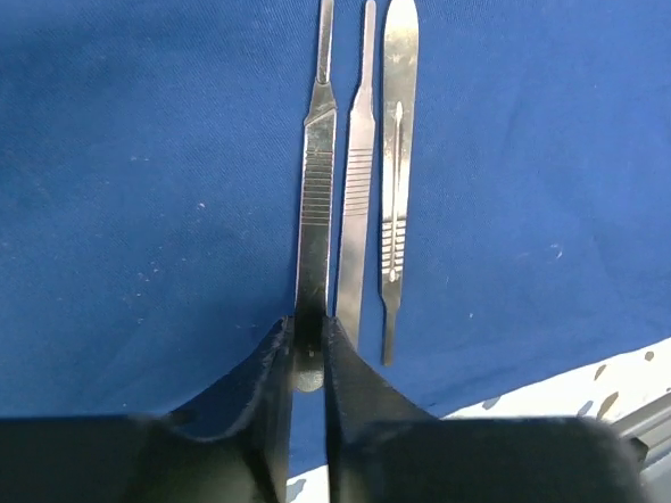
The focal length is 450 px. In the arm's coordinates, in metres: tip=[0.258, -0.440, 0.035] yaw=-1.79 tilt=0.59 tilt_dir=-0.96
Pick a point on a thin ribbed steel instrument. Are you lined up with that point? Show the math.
Thin ribbed steel instrument: at (362, 135)
Spot straight below the gripper: (308, 321)
Gap right in the image ≈ 0.023 m
Gap up in the image ≈ 0.059 m
Image right, in the arm's axes = (cos(yaw), sin(yaw)) = (cos(-1.79), sin(-1.79)) = (-0.217, -0.976)
Image up, in the arm's axes = (-sin(yaw), cos(yaw)) = (0.976, -0.217)
Move = gap right · image right + gap up · image up = 0.023 · (-0.217, -0.976) + 0.059 · (0.976, -0.217) = (0.053, -0.035) m
Target = tip + move = (0.258, -0.440) + (0.053, -0.035) = (0.311, -0.475) m
Length of the move = √(0.053² + (-0.035)²) = 0.064 m
Lined up (within 0.02 m)? 0.064 ≥ 0.02, so no
